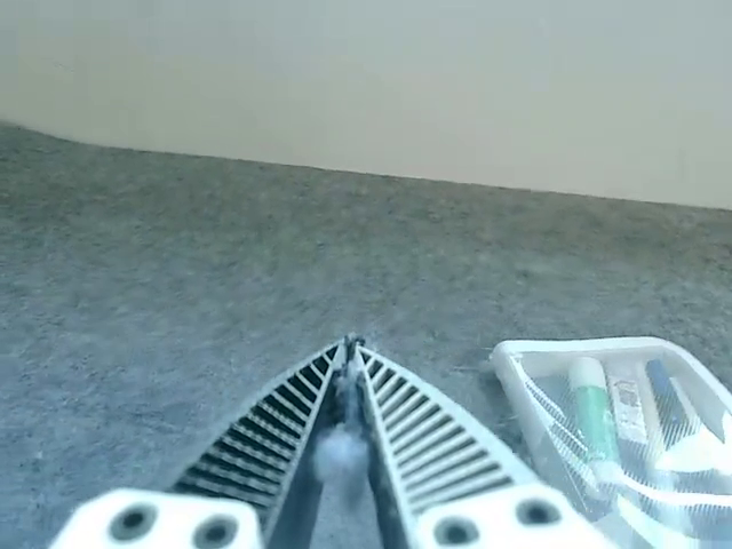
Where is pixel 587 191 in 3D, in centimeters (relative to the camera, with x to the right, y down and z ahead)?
(24.8, -8.2, 57.1)

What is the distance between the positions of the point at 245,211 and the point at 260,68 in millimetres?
139

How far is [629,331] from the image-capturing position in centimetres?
41.2

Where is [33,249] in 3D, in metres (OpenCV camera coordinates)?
(-0.275, -0.014, 0.436)

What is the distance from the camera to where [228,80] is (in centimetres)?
51.3

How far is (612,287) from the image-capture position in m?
0.46

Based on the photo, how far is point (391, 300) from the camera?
0.42 meters

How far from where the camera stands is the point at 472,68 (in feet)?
1.62

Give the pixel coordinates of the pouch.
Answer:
[625, 418]

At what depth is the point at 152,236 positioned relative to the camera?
46.4cm

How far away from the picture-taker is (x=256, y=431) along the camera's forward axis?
97 millimetres

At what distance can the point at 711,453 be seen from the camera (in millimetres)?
322

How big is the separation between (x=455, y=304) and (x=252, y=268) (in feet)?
0.56

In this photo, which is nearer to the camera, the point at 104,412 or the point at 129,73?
the point at 104,412

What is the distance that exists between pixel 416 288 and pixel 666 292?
224 mm

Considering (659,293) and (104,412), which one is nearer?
(104,412)

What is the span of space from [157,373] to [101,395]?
3.5 cm
